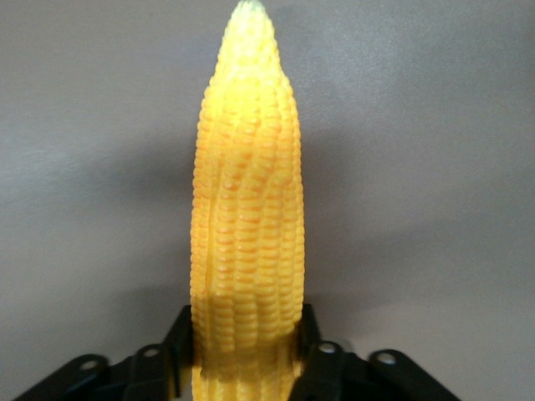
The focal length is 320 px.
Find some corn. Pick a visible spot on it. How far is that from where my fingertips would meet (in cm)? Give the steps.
Where the fingertips would meet: at (248, 319), depth: about 16.4 cm
Corn: at (247, 227), depth: about 11.9 cm
Ahead = object depth - fingertip depth = 11.9 - 16.4 = -4.5 cm
Right of the fingertips: about 0.3 cm
Down from the fingertips: about -5.0 cm
Distance = sqrt(ahead^2 + right^2 + down^2) = sqrt((-4.5)^2 + 0.3^2 + (-5.0)^2) = 6.7 cm
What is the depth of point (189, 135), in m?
0.143
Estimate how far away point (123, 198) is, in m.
0.151
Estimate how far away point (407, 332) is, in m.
0.164
